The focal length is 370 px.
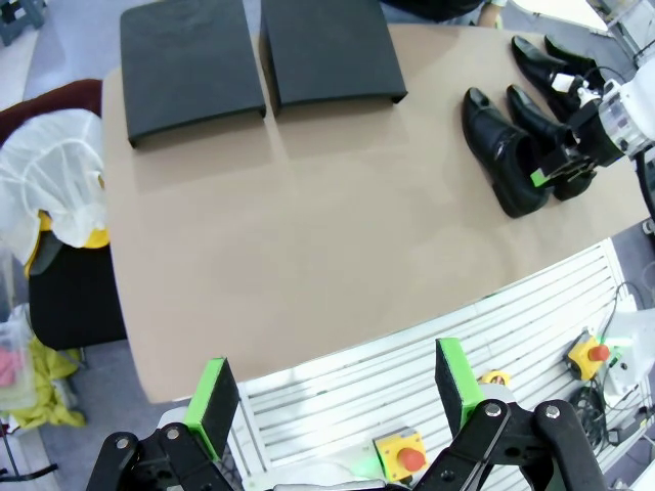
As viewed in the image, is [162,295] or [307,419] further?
[307,419]

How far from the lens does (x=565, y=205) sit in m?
0.660

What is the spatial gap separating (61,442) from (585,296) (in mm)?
1868

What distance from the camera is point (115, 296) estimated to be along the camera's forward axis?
0.930 metres

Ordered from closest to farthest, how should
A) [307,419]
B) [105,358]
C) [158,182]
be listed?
[158,182] < [307,419] < [105,358]

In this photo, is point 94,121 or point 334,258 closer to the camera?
point 334,258

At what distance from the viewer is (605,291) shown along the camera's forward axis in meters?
0.789

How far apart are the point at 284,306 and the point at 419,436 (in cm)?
33.5

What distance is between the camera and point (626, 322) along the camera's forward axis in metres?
0.695

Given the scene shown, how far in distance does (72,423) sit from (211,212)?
3.721 feet

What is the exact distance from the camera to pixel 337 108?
2.021 feet

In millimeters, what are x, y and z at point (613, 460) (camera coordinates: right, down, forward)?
(747, 550, 650)

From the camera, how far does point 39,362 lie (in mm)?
999

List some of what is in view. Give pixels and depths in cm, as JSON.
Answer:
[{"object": "white bag", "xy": [55, 194], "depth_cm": 82.4}]

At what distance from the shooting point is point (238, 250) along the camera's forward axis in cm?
52.4

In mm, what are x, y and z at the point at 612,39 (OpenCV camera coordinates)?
(3230, -2416, 2816)

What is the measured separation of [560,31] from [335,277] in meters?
3.564

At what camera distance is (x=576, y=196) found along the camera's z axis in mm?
673
